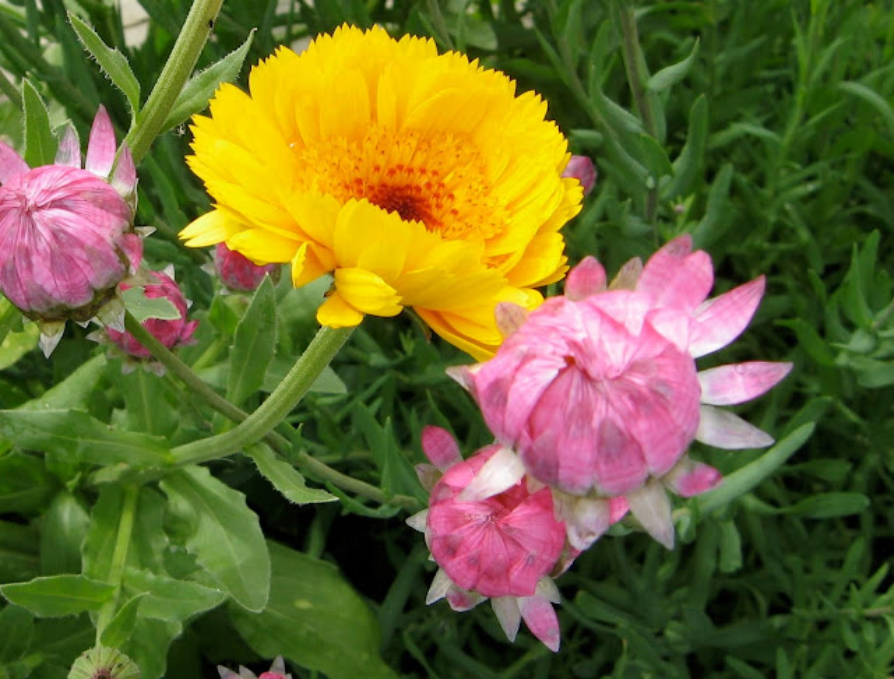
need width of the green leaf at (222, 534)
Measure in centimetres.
Best guess: 1.4 cm.
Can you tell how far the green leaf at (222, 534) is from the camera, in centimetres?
30.5 cm from the camera.
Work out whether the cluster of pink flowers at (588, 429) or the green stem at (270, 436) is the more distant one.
The green stem is deeper.
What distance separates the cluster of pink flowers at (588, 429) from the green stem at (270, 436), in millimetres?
Roughly 89 mm in a straight line.
